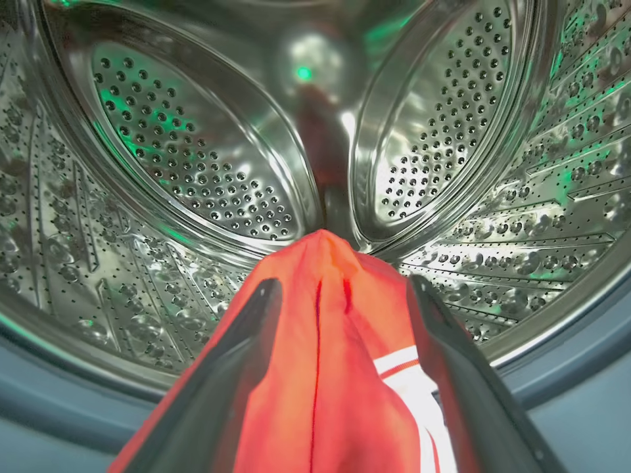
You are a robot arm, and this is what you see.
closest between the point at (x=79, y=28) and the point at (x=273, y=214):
The point at (x=79, y=28)
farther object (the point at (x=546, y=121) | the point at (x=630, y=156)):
The point at (x=546, y=121)
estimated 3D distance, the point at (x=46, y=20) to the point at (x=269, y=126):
8.1 inches
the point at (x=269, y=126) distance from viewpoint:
14.5 inches
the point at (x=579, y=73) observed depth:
10.9 inches
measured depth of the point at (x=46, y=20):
10.9 inches
